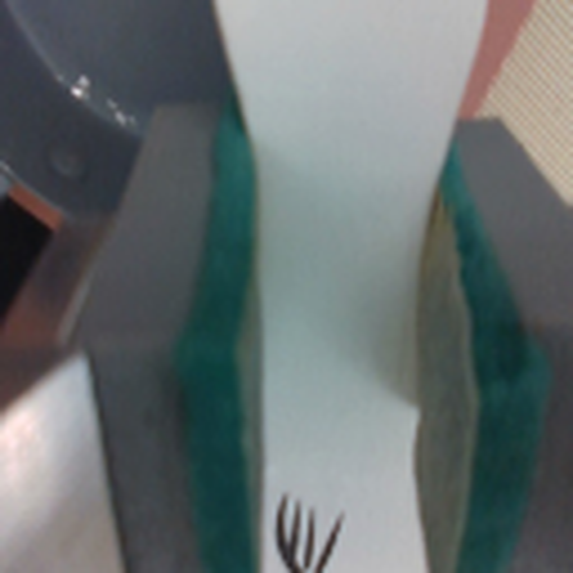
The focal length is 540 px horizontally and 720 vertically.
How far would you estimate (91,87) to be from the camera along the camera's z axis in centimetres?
17.8

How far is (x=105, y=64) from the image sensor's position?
0.177 meters

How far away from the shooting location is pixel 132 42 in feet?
0.576

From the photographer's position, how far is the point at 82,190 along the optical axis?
16.3 cm

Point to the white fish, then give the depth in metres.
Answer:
(346,226), 0.058 metres

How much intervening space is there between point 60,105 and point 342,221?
144 mm

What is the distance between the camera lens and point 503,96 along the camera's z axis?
0.678 feet

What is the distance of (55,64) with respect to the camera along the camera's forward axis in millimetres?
175

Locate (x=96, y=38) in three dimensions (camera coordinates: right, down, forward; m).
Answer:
(-0.060, -0.061, 0.175)

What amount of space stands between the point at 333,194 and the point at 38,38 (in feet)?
0.494

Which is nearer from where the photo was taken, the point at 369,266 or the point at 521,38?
the point at 369,266

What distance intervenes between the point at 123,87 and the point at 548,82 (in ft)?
0.508

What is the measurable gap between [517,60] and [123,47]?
5.50 inches

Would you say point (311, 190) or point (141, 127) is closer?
point (311, 190)

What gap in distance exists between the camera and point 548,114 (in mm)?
212

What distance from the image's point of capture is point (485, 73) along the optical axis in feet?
0.562

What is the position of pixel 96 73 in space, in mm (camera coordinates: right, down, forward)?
(-61, -53, 178)
